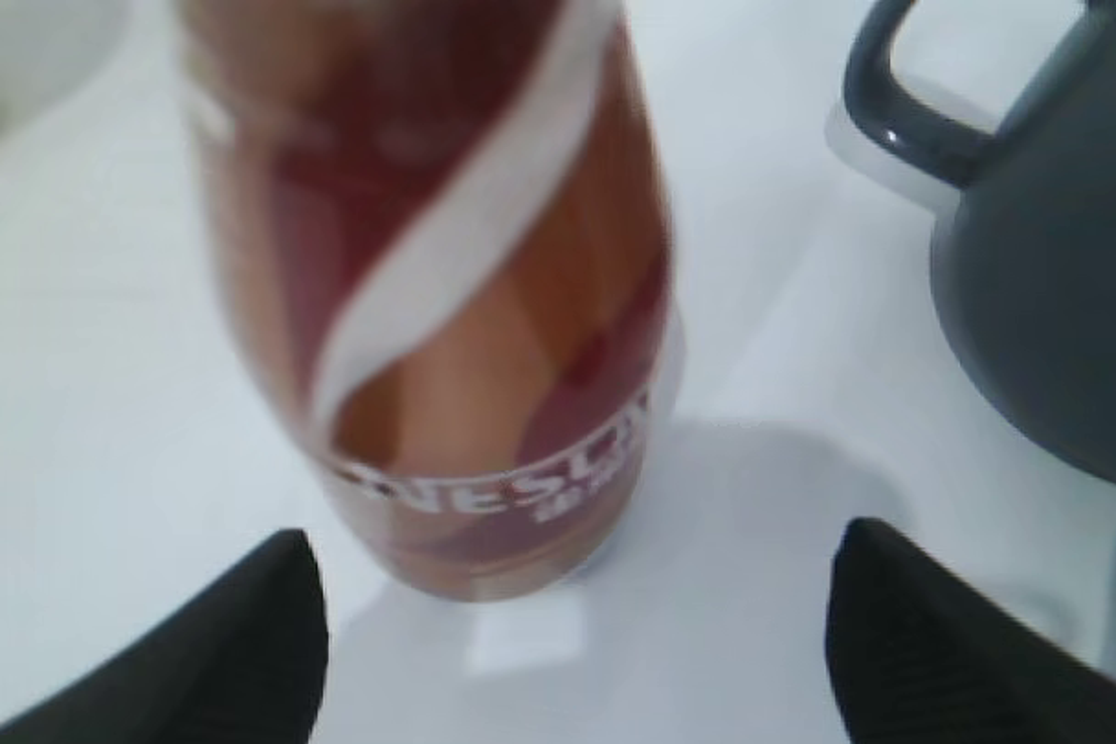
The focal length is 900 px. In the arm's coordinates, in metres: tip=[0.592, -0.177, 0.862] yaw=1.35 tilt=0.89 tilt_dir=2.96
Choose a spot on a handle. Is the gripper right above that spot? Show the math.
Handle: pixel (894, 120)
Spot straight below the gripper: (595, 685)
Offset right in the image ≈ 0.079 m
Offset up in the image ≈ 0.136 m
Image right, in the arm's axes = (cos(yaw), sin(yaw)) = (cos(1.35), sin(1.35)) = (0.219, 0.976)
Image up, in the arm's axes = (-sin(yaw), cos(yaw)) = (-0.976, 0.219)
Move = offset right × image right + offset up × image up = 0.079 × (0.219, 0.976) + 0.136 × (-0.976, 0.219) = (-0.115, 0.107) m
Target = tip + move = (0.592, -0.177) + (-0.115, 0.107) = (0.477, -0.070) m
Distance to move = √((-0.115)² + 0.107²) = 0.157 m
Lined up (within 0.02 m)? 0.157 ≥ 0.02, so no
